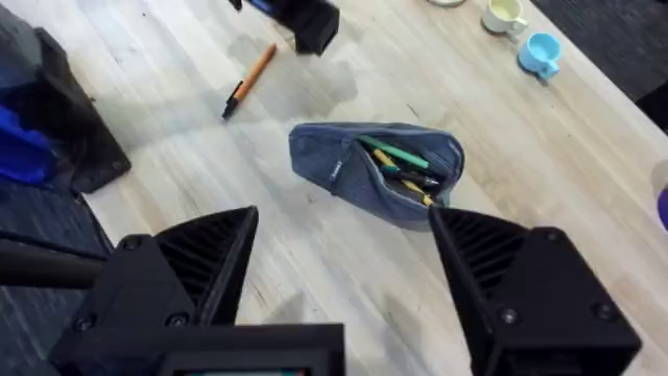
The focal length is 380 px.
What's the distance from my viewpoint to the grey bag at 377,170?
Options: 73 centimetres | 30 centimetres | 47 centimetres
47 centimetres
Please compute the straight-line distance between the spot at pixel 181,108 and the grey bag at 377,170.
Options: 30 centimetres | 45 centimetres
30 centimetres
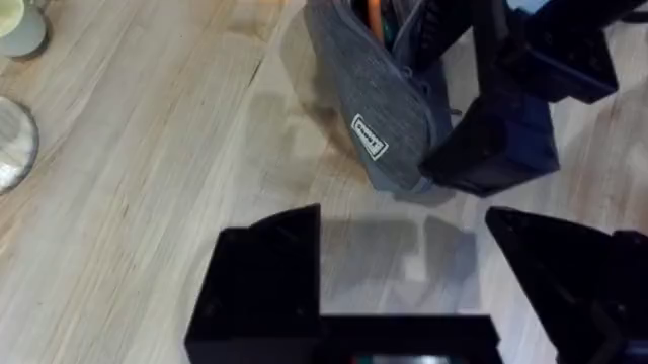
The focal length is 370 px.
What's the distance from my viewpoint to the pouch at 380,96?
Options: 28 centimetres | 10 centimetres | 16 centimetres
28 centimetres
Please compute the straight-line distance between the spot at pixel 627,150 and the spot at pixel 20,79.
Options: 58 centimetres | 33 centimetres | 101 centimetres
58 centimetres
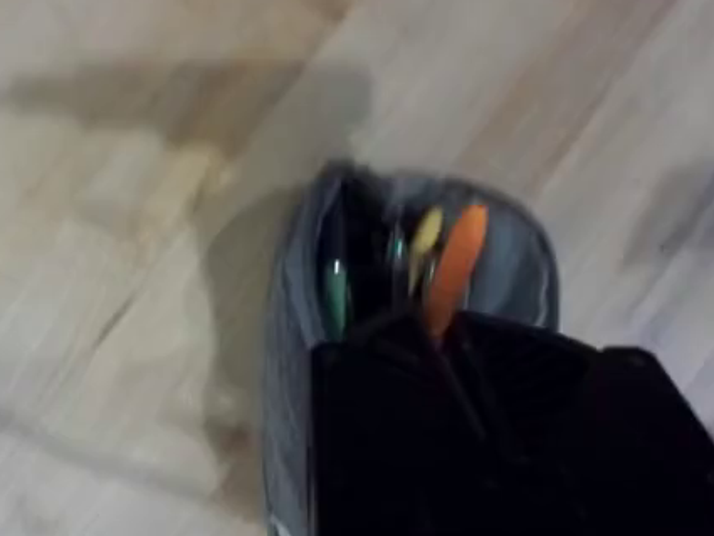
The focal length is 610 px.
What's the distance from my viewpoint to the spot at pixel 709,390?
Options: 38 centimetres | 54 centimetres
38 centimetres
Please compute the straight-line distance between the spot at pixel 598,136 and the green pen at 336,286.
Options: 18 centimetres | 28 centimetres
18 centimetres
